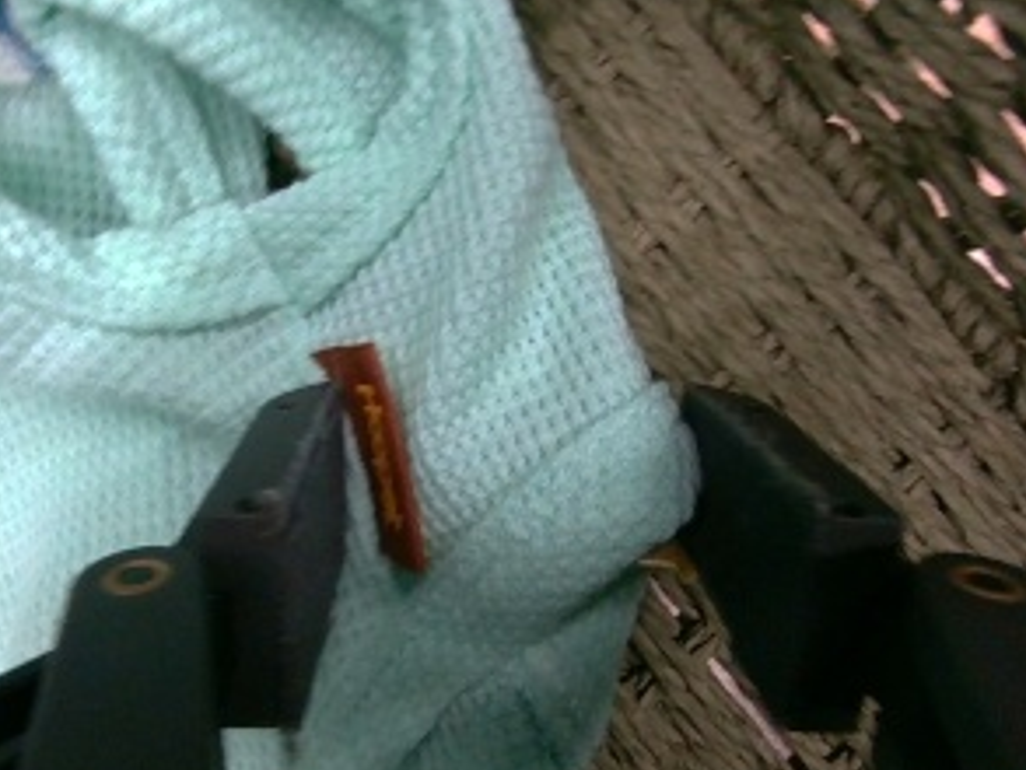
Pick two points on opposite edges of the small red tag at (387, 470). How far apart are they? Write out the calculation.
Actual span ≈ 2.8 cm
Edges: (345, 349), (422, 570)
Span in pixels = √((422 - 345)² + (570 - 349)²) = 234 px
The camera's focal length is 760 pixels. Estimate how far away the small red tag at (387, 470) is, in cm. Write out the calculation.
Depth = focal length · actual span / span in pixels = 760 · 2.8 / 234 = 9.1 cm
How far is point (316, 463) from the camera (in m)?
0.081
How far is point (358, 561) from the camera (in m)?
0.092
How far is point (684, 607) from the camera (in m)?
0.112
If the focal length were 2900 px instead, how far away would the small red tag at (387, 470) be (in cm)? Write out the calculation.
Depth = focal length · actual span / span in pixels = 2900 · 2.8 / 234 = 34.7 cm
